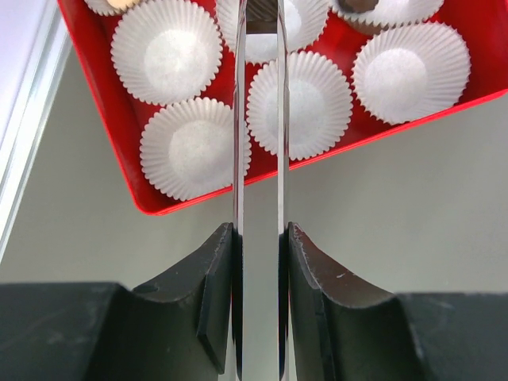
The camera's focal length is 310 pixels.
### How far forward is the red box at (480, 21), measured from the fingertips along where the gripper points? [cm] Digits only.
12.9

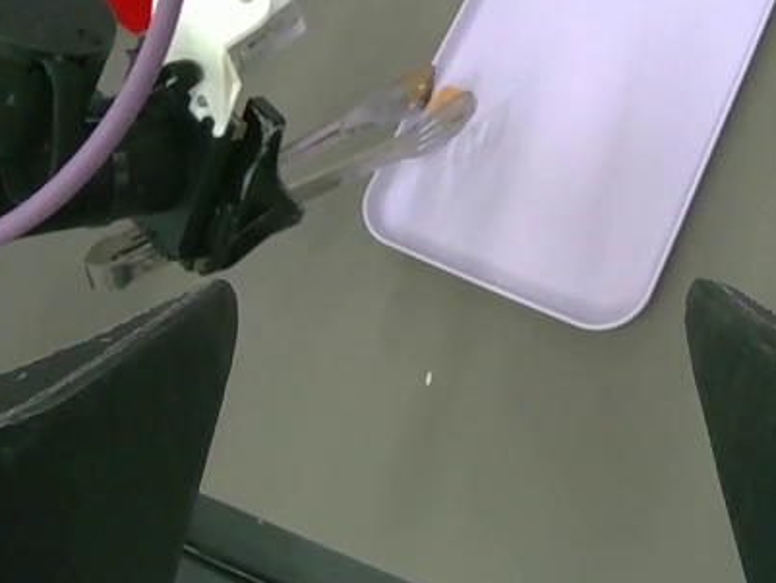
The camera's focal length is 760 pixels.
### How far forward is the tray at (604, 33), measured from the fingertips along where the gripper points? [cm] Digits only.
35.4

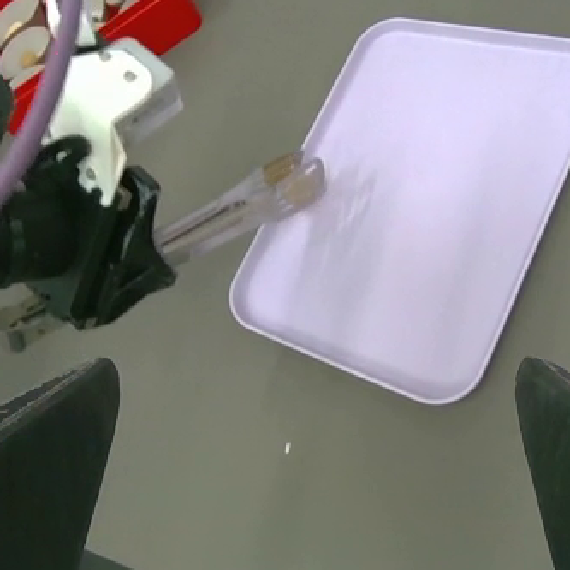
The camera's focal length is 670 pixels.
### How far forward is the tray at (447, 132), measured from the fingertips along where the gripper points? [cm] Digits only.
36.2

